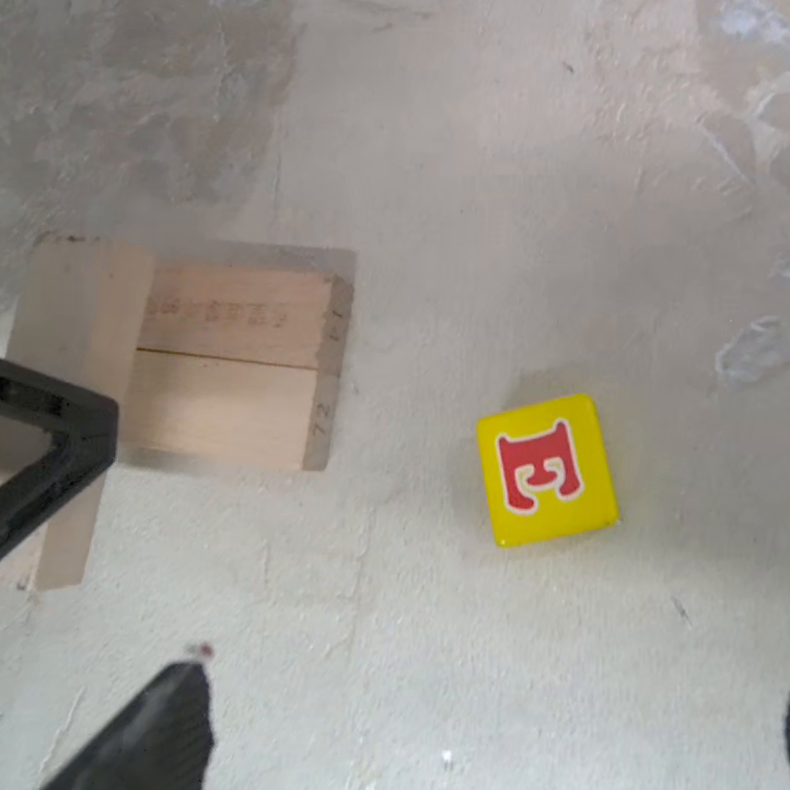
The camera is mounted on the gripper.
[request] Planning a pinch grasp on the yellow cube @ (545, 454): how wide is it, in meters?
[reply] About 0.029 m.
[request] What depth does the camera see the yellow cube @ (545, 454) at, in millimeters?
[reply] 173 mm from the camera.
